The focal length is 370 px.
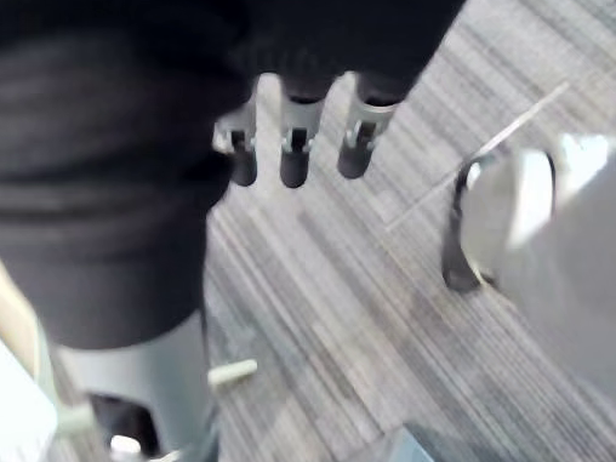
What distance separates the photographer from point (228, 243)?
2.398ft

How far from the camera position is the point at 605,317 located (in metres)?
0.203

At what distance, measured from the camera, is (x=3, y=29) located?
3.4cm

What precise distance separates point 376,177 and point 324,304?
0.239m

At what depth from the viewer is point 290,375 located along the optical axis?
641mm

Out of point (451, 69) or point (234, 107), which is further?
point (451, 69)

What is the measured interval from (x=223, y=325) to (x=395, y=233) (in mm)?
372

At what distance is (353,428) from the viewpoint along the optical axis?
589 mm

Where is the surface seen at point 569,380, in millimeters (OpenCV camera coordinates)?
(352, 202, 499)

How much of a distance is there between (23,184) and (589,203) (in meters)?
0.260

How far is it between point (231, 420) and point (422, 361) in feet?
1.216

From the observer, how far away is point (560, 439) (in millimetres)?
491

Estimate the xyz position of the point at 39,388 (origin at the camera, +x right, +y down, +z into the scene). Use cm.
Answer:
(-24.5, 14.4, 32.1)

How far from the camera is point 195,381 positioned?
0.063 meters

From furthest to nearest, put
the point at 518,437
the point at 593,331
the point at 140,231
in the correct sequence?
the point at 518,437
the point at 593,331
the point at 140,231

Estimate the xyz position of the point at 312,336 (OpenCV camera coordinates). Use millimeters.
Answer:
(7, 185, 637)

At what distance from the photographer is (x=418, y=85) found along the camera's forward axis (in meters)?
0.641

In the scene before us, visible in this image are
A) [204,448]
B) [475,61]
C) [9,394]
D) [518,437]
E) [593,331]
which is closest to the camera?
[204,448]

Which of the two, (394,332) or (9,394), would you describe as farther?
(394,332)

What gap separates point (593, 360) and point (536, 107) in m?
0.464

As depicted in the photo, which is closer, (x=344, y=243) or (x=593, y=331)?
(x=593, y=331)

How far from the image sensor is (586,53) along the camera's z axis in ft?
1.820

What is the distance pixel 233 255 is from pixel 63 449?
634 millimetres
